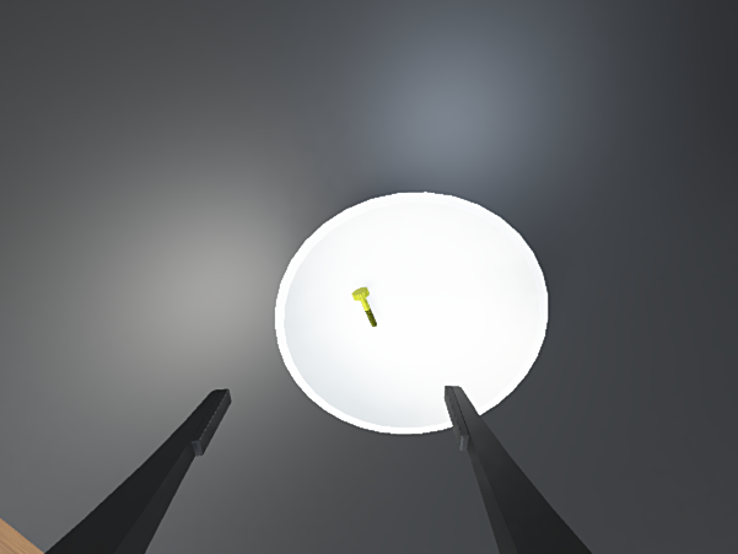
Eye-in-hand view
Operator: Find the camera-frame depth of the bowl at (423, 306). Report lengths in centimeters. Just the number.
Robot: 14.0
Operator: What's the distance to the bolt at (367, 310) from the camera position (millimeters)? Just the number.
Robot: 136
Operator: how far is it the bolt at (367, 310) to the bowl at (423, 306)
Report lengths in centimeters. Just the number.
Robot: 2.4
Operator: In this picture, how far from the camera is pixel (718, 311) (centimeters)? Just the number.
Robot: 14.4
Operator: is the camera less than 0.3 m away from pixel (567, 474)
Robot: Yep
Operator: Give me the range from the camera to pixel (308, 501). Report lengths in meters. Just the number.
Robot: 0.191
